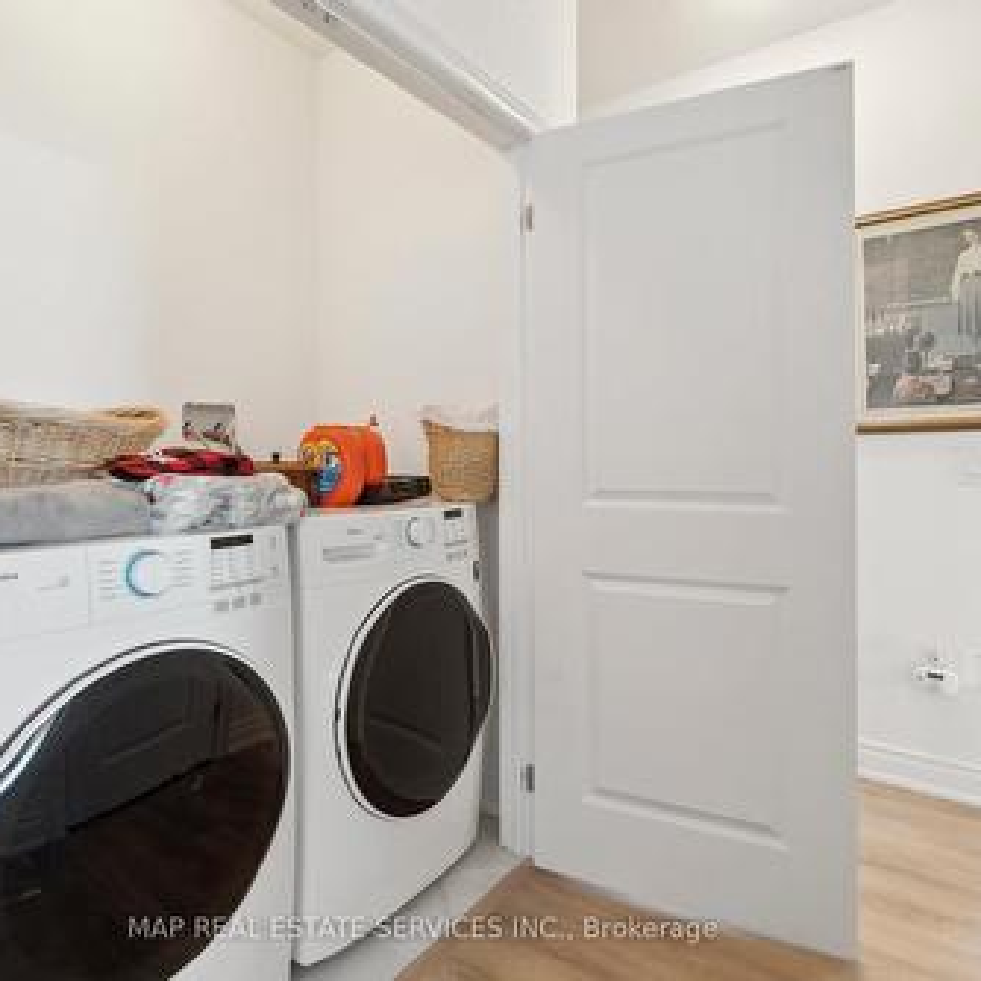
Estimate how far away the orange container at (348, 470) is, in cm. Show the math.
Edges: (298, 458), (387, 458)
Actual size ≈ 23.7 cm
Size in pixels = 387 - 298 = 89 px
Focal length ≈ 710 px
Distance from the camera = focal length × actual size / size in pixels = 710 × 23.7 / 89 = 189.1 cm
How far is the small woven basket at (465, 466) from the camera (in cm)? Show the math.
Edges: (459, 427), (459, 502)
Actual size ≈ 20.7 cm
Size in pixels = 502 - 427 = 75 px
Distance from the camera = focal length × actual size / size in pixels = 710 × 20.7 / 75 = 196.0 cm
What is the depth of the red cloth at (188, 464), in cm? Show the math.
Edges: (103, 467), (250, 458)
Actual size ≈ 30.2 cm
Size in pixels = √((250 - 103)² + (467 - 458)²) = 147 px
Distance from the camera = focal length × actual size / size in pixels = 710 × 30.2 / 147 = 145.9 cm
